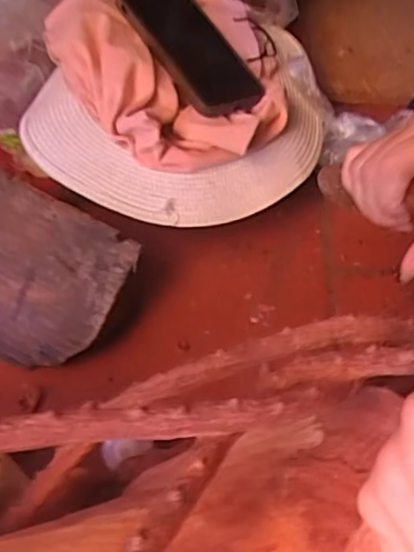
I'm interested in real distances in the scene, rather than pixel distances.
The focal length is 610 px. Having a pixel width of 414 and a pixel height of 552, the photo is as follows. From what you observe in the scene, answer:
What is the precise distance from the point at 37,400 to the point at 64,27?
0.318m

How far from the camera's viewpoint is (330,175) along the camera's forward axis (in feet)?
1.450

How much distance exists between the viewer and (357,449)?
0.838 feet

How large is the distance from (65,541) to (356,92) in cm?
63.7

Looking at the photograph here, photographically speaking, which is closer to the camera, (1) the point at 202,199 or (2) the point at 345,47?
(1) the point at 202,199

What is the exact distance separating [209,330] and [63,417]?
0.352 m

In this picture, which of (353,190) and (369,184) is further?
(353,190)

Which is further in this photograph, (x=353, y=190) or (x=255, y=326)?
(x=255, y=326)

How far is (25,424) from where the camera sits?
19.9cm

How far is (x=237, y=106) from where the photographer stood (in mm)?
553

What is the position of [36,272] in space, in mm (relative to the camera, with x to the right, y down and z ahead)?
(-144, -3, 523)

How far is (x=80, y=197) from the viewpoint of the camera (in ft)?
1.739

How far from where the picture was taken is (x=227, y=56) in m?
0.598

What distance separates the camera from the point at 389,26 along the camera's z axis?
0.792 metres

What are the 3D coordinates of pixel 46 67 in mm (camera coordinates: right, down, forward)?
(-162, -211, 627)

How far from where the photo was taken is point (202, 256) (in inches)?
23.08

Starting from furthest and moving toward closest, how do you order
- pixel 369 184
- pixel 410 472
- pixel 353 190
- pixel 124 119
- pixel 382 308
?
pixel 382 308 → pixel 124 119 → pixel 353 190 → pixel 369 184 → pixel 410 472

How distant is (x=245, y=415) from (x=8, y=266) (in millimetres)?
366

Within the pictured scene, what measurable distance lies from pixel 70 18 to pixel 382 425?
444 mm

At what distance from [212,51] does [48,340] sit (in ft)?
1.030

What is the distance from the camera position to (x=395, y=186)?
311 mm

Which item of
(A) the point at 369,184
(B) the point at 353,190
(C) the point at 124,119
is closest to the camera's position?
(A) the point at 369,184

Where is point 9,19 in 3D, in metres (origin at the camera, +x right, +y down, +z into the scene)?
(-0.188, -0.244, 0.595)
